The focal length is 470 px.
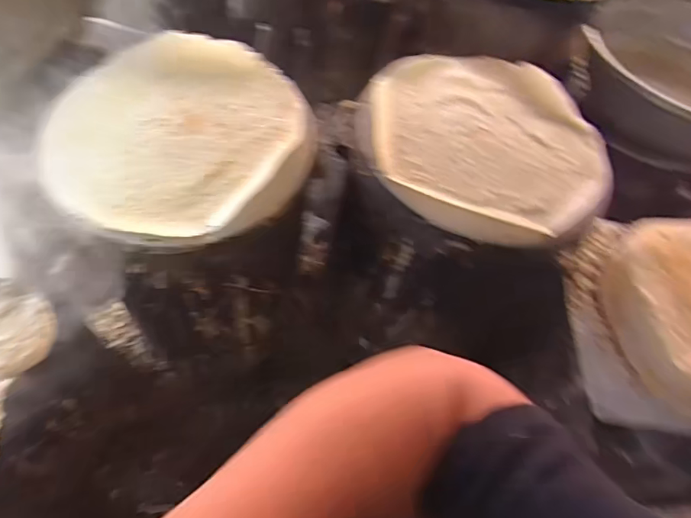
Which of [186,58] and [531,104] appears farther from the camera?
[531,104]

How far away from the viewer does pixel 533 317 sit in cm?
96.5

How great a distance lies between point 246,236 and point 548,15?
0.860 metres

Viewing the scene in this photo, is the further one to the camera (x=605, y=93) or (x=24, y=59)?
(x=605, y=93)

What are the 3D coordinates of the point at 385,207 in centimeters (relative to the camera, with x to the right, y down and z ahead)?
(5.6, -7.6, 67.8)

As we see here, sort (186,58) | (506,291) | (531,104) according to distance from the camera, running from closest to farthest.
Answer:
(186,58) < (531,104) < (506,291)

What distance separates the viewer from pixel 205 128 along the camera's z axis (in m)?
0.647

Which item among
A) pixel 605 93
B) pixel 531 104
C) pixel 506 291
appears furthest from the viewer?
pixel 605 93

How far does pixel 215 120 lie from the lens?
0.658 metres

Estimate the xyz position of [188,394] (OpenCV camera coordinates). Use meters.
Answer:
(-0.354, 0.301, 1.041)

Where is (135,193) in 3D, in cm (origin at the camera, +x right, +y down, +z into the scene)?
(-27.1, -8.4, 58.0)

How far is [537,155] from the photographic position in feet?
2.331

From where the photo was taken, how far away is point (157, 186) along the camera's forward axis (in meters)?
0.595

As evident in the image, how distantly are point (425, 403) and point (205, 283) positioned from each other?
1.583 ft

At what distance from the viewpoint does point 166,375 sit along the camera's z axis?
3.519 ft

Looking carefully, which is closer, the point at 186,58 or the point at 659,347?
the point at 186,58

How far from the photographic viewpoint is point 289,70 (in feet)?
4.155

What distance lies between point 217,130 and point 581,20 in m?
0.930

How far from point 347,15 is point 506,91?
59.4 cm

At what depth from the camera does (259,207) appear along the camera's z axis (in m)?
0.602

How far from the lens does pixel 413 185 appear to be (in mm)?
648

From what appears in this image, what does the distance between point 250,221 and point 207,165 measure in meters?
0.107

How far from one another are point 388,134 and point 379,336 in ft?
1.434
